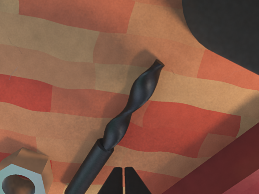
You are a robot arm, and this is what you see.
The drill bit sits 30 millimetres from the gripper's fingertips.
